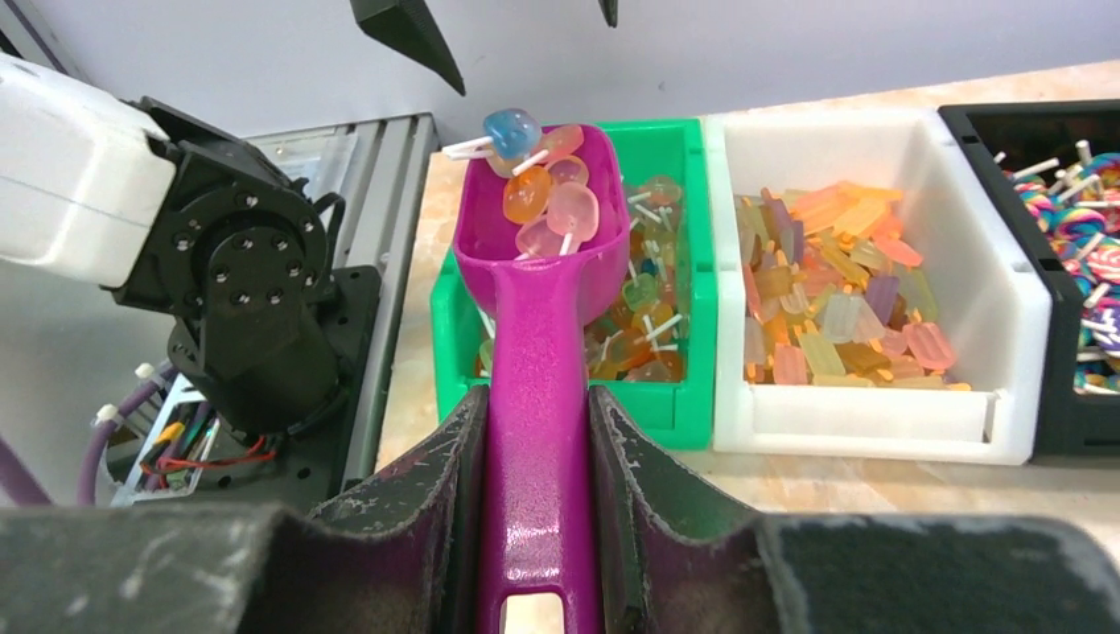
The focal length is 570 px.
Am I right that the white plastic bin seen at x=880, y=148 is wider than 30 centimeters? Format: JSON Answer: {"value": false}
Distance of the green plastic bin seen at x=659, y=145 from the lens, in cm? Format: JSON Answer: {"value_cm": 32.5}
